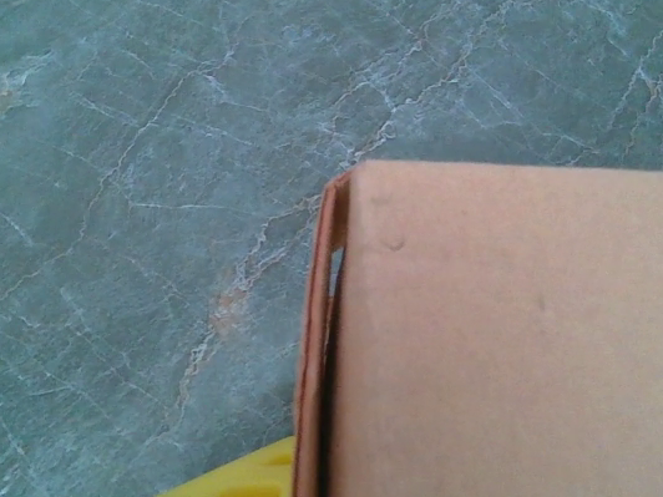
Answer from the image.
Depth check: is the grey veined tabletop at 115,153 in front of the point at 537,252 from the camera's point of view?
No
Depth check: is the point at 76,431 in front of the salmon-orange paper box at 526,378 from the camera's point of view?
No
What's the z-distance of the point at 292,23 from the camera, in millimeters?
189 mm from the camera.
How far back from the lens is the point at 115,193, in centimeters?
Somewhere near 15.0 cm.
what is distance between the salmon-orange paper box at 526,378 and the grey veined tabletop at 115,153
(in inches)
I'd say 5.9 in.
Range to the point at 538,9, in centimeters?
It's about 21.6 cm away.
